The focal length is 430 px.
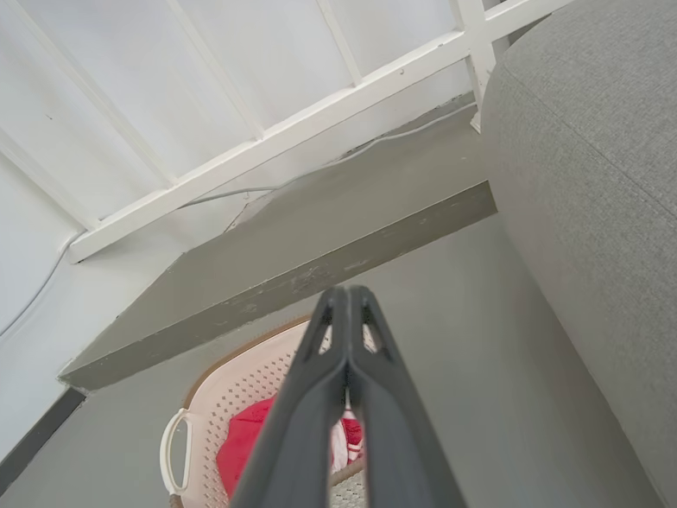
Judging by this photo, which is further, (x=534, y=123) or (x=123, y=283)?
(x=123, y=283)

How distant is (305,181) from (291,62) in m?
0.27

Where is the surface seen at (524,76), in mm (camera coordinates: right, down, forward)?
(174, -166, 396)

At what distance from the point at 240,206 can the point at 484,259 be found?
2.252 ft

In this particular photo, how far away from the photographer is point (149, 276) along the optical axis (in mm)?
1007

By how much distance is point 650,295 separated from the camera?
239 mm

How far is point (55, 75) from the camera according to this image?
801 mm

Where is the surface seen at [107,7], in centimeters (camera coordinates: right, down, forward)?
(-46.0, -49.3, 83.0)

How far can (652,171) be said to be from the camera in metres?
0.25

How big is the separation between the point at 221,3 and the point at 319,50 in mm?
223

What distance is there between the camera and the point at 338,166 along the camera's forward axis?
3.298 ft

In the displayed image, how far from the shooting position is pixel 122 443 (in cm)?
77.8

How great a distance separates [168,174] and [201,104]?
248 mm

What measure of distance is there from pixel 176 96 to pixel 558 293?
34.85 inches

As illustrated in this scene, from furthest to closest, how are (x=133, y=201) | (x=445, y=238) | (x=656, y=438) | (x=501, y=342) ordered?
(x=133, y=201) > (x=445, y=238) > (x=501, y=342) > (x=656, y=438)

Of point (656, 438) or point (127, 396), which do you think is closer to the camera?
point (656, 438)

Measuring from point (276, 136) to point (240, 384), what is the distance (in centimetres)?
43.6

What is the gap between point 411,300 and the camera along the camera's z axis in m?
0.70

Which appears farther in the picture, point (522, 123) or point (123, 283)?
point (123, 283)

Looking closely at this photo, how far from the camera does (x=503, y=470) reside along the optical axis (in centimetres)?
46.2

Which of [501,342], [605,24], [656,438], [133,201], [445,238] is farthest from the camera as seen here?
[133,201]

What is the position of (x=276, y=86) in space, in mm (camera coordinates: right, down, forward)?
(-141, -387, 981)

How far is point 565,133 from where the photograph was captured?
0.33 metres
